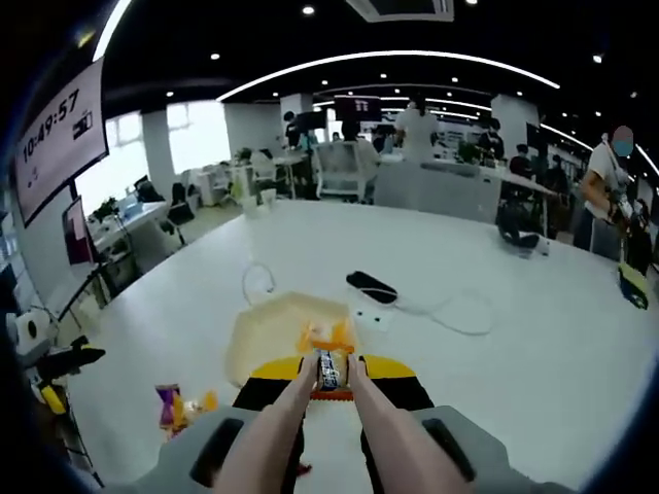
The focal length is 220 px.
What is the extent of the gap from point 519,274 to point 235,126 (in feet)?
20.420

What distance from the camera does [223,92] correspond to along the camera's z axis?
3.682m

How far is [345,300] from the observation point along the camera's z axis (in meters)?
0.415

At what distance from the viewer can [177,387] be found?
232 mm

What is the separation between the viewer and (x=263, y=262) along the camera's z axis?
1.818 ft

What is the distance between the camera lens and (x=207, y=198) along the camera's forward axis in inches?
156.64

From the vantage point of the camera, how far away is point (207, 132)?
399.5cm

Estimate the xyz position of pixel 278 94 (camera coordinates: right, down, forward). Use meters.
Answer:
(-1.579, -4.647, 4.874)

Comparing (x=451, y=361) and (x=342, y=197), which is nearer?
(x=451, y=361)

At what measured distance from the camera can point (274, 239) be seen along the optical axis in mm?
672

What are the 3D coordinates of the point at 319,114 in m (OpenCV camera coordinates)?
(-0.242, -2.487, 3.273)

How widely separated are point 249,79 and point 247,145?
2.002 m

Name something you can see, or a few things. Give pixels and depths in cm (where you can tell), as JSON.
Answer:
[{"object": "small wrapped candy", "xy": [328, 368], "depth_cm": 10.2}, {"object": "tray", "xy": [258, 333], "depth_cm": 34.0}, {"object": "white cable", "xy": [453, 314]}]

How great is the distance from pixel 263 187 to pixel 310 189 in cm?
89.2

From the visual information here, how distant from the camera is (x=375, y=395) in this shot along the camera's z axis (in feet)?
0.218

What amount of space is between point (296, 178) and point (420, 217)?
3.453 m

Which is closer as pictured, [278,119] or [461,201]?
[461,201]
